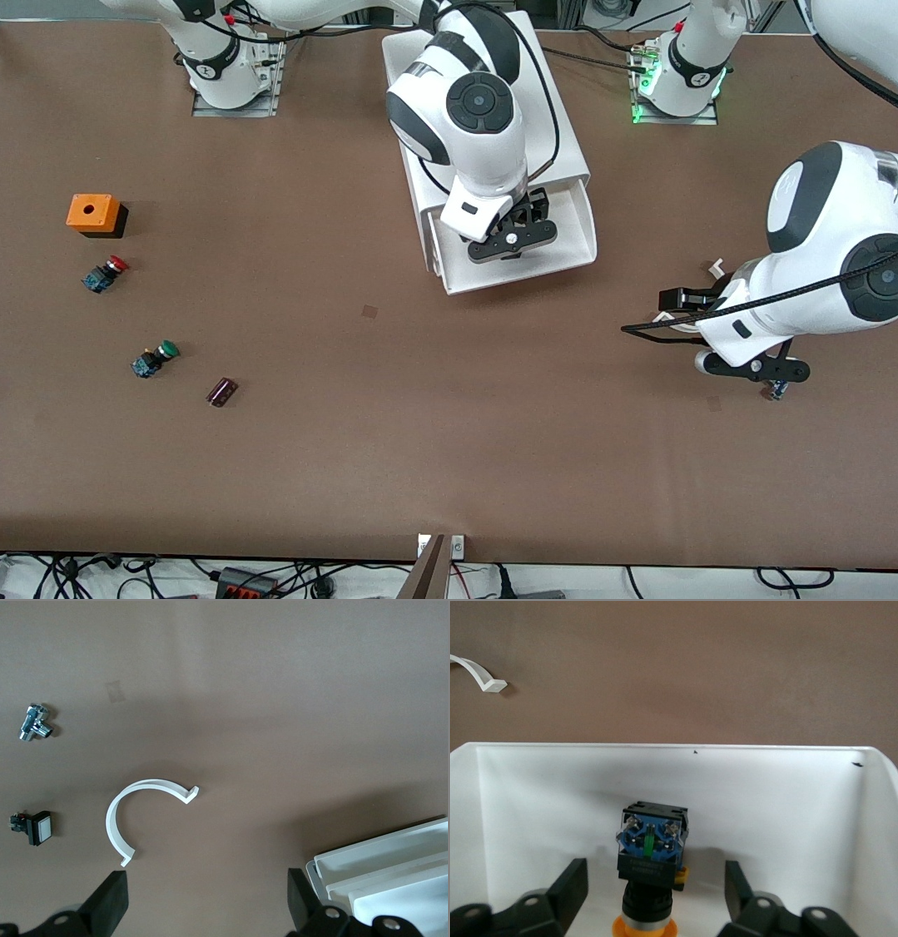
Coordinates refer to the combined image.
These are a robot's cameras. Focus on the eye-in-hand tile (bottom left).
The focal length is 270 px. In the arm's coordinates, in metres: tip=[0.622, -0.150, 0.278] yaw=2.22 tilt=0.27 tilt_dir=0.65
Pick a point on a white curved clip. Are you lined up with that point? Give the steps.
White curved clip: at (113, 819)
Going straight down, the gripper lands at: (218, 748)
Error right in the image: about -0.183 m
Error up in the image: about -0.117 m
Image right, in the arm's axes = (cos(yaw), sin(yaw)) = (cos(2.22), sin(2.22)) = (-0.605, 0.797)
Image up, in the arm's axes = (-sin(yaw), cos(yaw)) = (-0.797, -0.605)
Move = error right * image right + error up * image up = -0.183 * (-0.605, 0.797) + (-0.117) * (-0.797, -0.605) = (0.204, -0.075) m
Target = tip + move = (0.622, -0.150) + (0.204, -0.075) = (0.826, -0.225) m
Distance to move = sqrt(0.204^2 + (-0.075)^2) = 0.217 m
Lined up (within 0.02 m)? 0.217 >= 0.02, so no
